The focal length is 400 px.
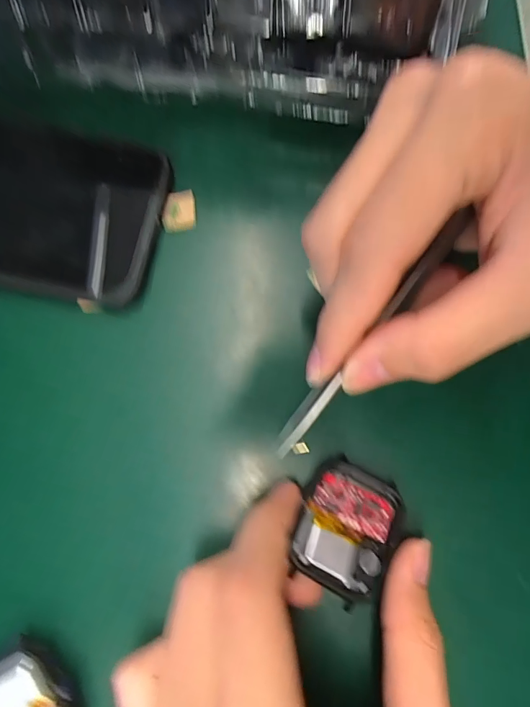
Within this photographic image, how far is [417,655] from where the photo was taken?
12.8 centimetres

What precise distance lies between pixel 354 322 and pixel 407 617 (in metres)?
0.099

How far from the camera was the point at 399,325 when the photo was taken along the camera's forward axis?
0.421ft

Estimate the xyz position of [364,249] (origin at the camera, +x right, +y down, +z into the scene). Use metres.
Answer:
(0.030, -0.031, 0.120)

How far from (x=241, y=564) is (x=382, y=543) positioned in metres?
0.065

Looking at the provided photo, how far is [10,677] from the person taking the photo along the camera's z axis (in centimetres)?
14.6

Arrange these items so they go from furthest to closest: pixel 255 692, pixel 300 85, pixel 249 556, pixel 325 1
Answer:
pixel 300 85
pixel 325 1
pixel 249 556
pixel 255 692

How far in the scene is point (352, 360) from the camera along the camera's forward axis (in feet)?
0.444

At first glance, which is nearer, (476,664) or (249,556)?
(249,556)

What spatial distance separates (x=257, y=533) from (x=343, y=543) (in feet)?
0.139

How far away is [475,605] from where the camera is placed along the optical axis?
15.2cm

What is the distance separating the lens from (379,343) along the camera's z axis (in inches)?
5.10

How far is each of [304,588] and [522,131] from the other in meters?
0.160

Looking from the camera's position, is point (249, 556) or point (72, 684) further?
point (72, 684)

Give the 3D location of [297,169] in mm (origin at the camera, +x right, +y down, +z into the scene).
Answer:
(17, -100, 218)

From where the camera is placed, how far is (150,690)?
0.132 meters

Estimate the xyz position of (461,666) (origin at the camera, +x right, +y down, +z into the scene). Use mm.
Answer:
(69, 110, 142)

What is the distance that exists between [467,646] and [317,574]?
0.060 meters

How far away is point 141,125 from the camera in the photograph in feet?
0.692

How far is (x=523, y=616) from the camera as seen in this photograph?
155 mm

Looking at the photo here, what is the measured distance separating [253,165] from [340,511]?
181mm

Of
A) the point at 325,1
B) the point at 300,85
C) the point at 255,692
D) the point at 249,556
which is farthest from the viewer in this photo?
the point at 300,85

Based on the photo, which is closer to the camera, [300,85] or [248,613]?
[248,613]
